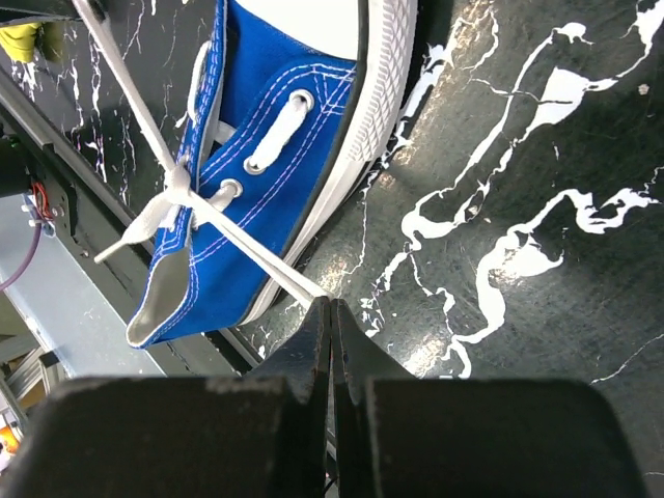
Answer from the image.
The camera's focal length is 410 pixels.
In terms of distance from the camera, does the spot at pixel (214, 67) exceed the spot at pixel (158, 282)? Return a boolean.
false
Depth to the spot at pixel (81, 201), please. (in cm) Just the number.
42.5
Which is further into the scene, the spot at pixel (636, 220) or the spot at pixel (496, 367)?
spot at pixel (496, 367)
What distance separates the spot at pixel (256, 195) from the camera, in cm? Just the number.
17.8
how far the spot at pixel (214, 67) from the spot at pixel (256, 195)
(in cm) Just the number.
5.4
